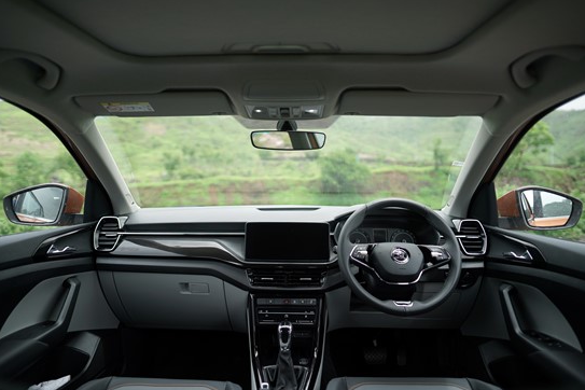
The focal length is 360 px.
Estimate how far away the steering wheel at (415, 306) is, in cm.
112.0
